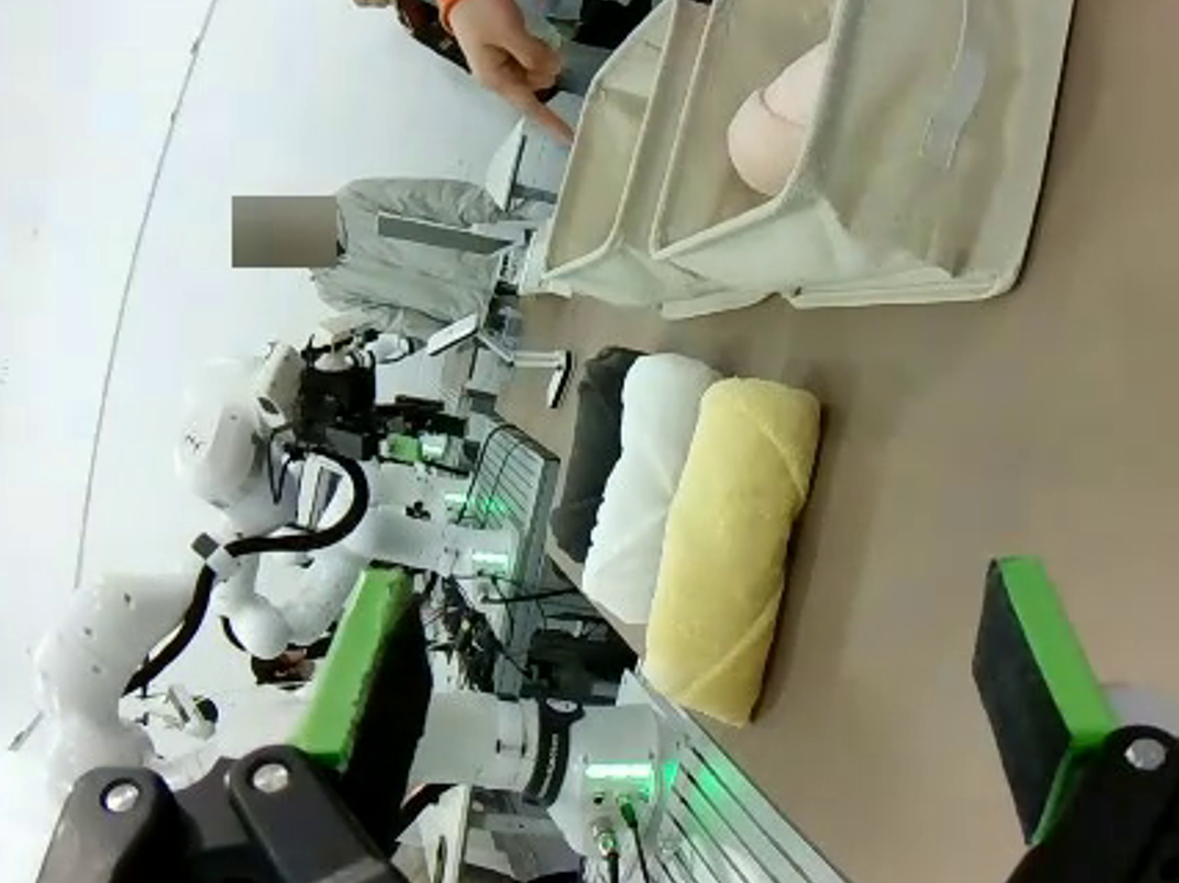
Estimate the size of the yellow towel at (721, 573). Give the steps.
Real size ~ 21.1 cm
Endpoints: (689, 707), (767, 382)
Size in pixels = sqrt((767 - 689)**2 + (707 - 382)**2) = 334 px
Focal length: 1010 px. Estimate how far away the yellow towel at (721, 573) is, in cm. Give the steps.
Distance from the camera = focal length * real size / size in pixels = 1010 * 21.1 / 334 = 63.8 cm
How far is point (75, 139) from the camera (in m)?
4.09
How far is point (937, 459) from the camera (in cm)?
51.5
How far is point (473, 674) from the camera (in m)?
2.25
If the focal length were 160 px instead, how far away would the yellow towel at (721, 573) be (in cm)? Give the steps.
Distance from the camera = focal length * real size / size in pixels = 160 * 21.1 / 334 = 10.1 cm
